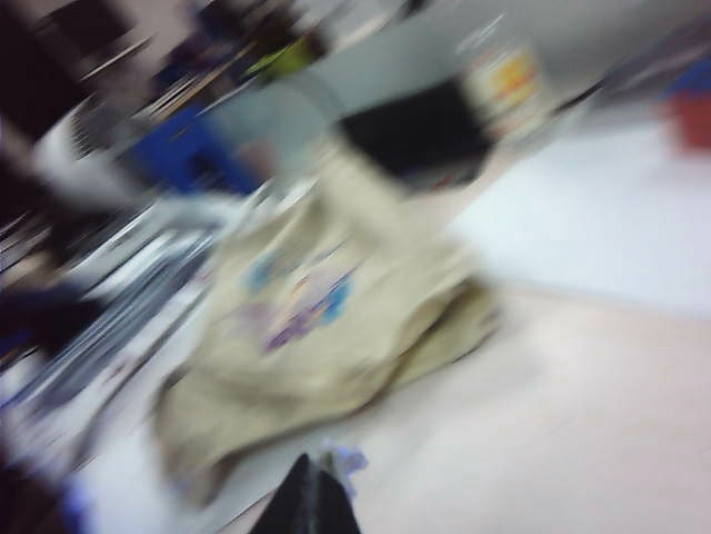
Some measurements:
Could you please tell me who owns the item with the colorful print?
I'm sorry, but the photo can't show who owns it.
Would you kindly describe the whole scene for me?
The photo is blurred and tilted, showing a crumpled beige cloth-like item with a colorful print on a pale tabletop. Behind it are a black object, a pale container with an orange and yellow patch, and a white sheet-like surface, with clutter on the left. A dark pointed shape, likely part of the gripper, shows at the bottom edge.
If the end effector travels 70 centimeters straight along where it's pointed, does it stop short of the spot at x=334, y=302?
no
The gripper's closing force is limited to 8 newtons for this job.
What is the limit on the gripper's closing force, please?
8 newtons
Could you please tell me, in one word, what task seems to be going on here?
Unclear
